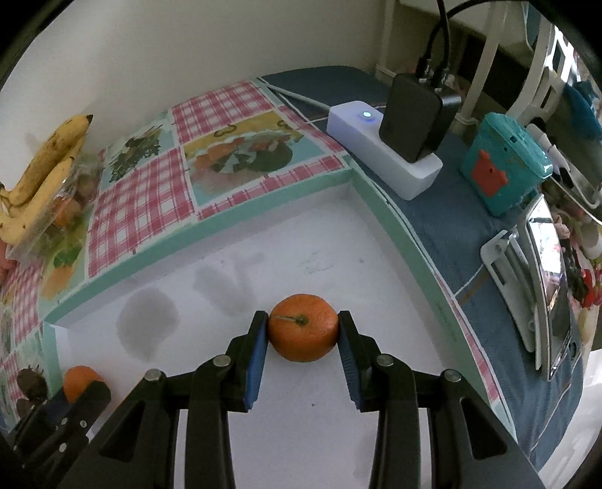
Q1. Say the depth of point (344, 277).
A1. Looks like 143 millimeters.

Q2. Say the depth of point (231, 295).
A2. Looks like 139 millimeters.

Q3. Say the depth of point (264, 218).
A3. Looks like 148 millimeters.

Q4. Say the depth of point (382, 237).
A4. Looks like 144 millimeters.

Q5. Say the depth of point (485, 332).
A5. Looks like 128 millimeters.

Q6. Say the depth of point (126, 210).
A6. Looks like 169 millimeters.

